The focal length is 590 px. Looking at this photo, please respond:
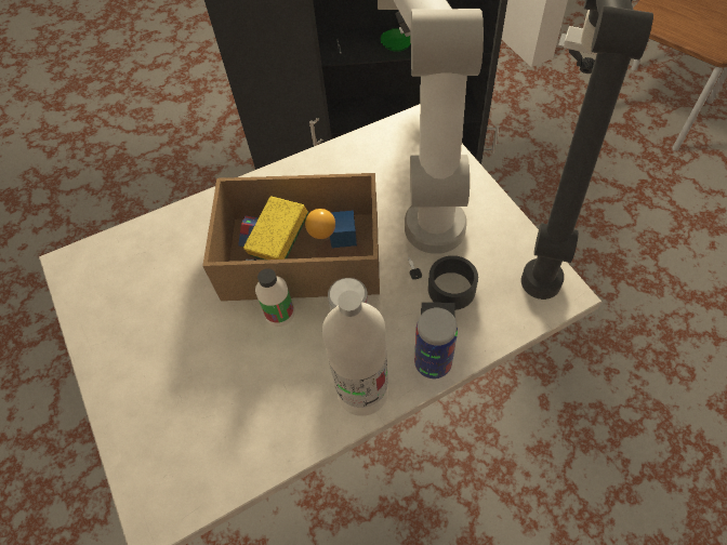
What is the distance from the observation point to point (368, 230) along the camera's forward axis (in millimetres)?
1202

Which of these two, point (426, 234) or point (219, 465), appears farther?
point (426, 234)

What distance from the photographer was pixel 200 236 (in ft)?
4.004

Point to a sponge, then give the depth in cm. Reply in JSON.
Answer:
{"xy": [276, 229], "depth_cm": 108.1}

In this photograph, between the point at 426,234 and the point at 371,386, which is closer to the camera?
the point at 371,386

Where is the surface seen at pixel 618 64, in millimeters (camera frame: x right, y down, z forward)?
(341, -279, 767)

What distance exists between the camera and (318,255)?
1.170 metres

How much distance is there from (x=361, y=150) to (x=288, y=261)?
1.352 ft

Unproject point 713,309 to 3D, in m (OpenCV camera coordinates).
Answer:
(1.260, 0.135, 2.038)

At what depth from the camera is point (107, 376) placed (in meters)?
1.063

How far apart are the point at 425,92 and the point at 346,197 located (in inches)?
12.29

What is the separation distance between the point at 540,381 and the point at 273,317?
118.1 centimetres

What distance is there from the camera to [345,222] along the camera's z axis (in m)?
1.149

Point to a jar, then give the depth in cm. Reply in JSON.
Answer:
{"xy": [435, 343], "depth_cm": 90.7}

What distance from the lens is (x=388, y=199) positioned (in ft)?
4.095

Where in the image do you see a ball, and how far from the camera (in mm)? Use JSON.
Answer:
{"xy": [320, 224], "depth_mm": 1090}

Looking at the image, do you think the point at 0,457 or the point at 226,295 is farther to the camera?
the point at 0,457

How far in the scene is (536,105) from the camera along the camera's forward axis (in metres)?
2.652

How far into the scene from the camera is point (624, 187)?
2.364m

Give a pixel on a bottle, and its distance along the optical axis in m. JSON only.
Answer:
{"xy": [274, 298], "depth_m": 1.020}

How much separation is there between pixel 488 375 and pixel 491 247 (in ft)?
2.945
